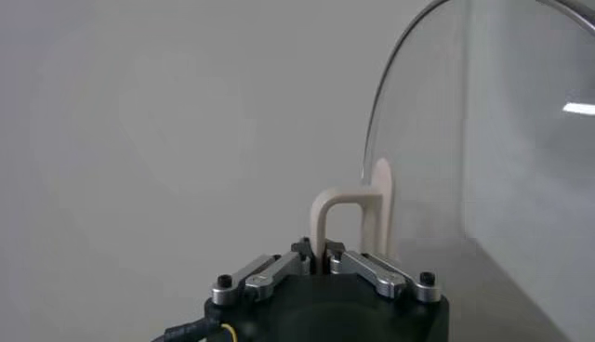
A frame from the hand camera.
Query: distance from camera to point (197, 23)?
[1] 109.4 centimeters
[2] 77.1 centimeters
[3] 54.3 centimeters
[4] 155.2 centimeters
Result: [3] 54.3 centimeters
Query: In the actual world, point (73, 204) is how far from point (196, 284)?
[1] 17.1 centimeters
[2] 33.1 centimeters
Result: [2] 33.1 centimeters
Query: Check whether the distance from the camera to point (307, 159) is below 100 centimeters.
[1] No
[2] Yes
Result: [2] Yes
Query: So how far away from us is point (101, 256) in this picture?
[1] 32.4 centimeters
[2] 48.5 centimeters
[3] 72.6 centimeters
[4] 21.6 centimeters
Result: [3] 72.6 centimeters
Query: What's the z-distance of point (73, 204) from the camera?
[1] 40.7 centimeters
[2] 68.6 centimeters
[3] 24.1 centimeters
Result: [2] 68.6 centimeters
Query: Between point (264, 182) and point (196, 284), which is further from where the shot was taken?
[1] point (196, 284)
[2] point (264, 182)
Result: [1] point (196, 284)
